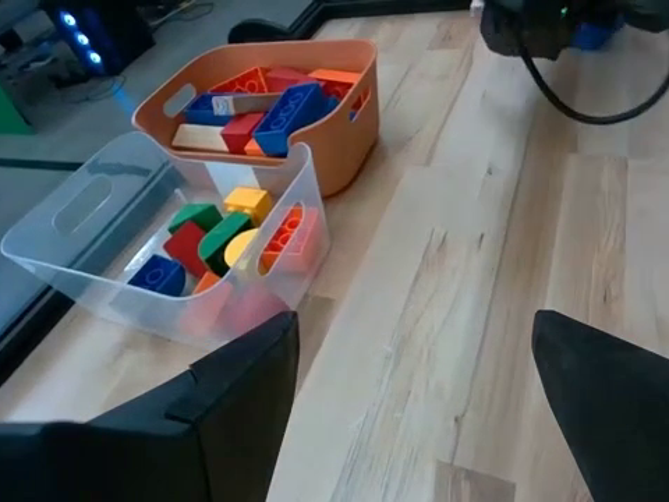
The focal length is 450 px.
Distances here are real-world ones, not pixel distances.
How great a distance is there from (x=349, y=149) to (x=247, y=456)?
320mm

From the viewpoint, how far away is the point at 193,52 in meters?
3.452

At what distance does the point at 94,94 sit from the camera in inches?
133.55

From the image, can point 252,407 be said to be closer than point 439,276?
Yes

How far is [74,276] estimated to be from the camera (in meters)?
0.298

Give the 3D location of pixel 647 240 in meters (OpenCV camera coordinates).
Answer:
(0.207, -0.007, 0.281)

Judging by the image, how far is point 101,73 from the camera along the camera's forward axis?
141.92 inches

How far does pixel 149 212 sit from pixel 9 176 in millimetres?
2957

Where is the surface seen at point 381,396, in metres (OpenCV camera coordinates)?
(0.028, 0.085, 0.263)

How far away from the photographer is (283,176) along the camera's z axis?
34.5 centimetres

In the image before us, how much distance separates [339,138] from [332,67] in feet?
0.347

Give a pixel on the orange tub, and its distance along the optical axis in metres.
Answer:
(349, 117), 0.358 metres

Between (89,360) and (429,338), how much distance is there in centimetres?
24.9

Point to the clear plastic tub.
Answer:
(78,230)

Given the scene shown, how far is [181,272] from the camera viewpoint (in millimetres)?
347

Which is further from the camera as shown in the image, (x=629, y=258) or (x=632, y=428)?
(x=629, y=258)

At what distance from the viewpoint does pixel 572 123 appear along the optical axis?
1.243ft

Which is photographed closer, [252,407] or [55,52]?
[252,407]

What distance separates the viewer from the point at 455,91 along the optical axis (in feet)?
1.507
